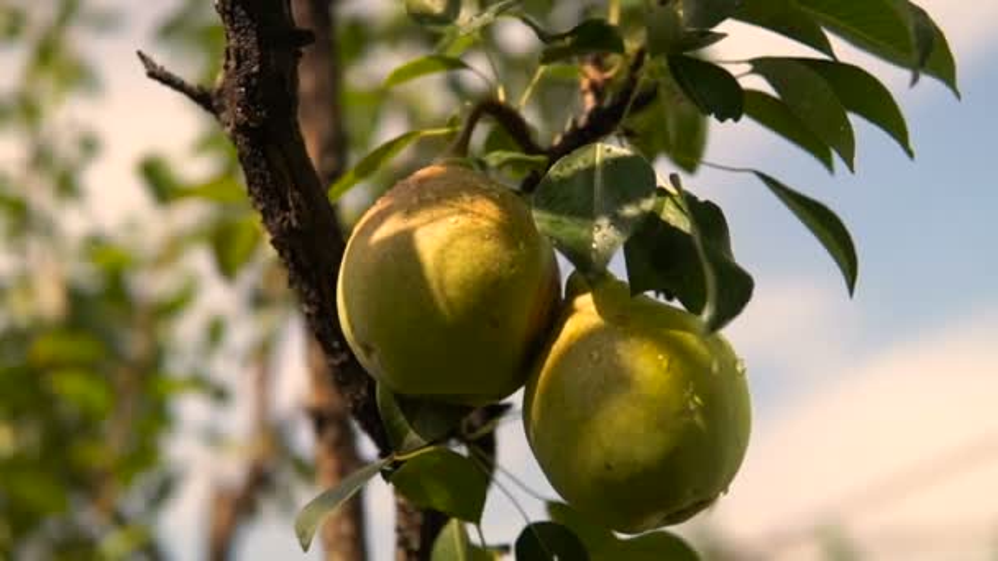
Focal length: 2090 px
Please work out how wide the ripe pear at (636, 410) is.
68 millimetres
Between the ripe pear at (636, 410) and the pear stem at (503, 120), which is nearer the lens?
the ripe pear
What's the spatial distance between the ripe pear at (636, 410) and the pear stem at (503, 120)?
156 millimetres
